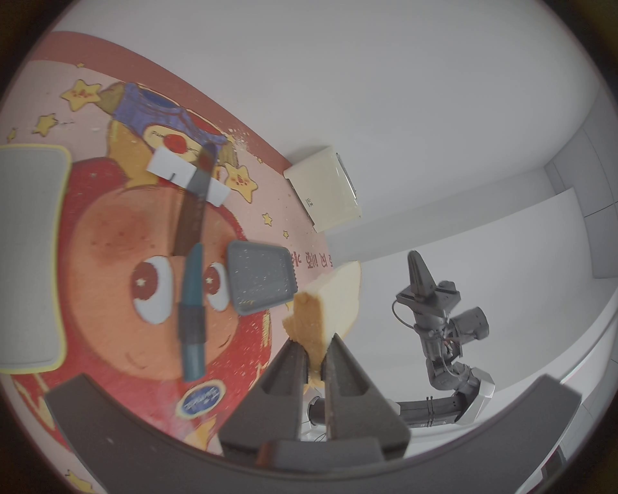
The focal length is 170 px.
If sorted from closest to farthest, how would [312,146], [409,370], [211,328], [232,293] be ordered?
[211,328] → [232,293] → [312,146] → [409,370]

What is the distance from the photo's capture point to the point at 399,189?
0.810 meters

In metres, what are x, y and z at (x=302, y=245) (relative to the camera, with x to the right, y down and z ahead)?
(-0.014, -0.001, 0.439)

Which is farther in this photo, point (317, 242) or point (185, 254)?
point (317, 242)

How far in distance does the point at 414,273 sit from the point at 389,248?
2.967 feet

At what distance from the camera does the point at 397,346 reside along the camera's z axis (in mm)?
954

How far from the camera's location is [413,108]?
342 millimetres

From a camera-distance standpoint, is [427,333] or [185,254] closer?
[185,254]

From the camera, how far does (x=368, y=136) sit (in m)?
0.453

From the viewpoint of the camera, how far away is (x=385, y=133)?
44.3 cm

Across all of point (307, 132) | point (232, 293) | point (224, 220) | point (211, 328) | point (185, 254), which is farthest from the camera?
point (307, 132)

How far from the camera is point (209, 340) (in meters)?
0.164

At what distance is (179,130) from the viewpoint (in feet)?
0.610

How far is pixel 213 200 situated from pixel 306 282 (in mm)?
274

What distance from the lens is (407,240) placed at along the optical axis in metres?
1.060

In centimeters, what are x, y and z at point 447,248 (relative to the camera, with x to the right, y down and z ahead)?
(93.1, 1.5, 93.0)

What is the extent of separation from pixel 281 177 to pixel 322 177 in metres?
0.113

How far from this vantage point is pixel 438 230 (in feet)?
3.176

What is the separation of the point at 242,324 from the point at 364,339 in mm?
1100

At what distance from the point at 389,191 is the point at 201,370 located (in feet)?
3.195

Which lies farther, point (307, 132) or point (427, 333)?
point (307, 132)

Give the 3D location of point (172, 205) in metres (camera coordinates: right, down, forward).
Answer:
(-0.164, -0.050, 0.167)

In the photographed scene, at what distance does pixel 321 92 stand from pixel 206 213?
0.357m
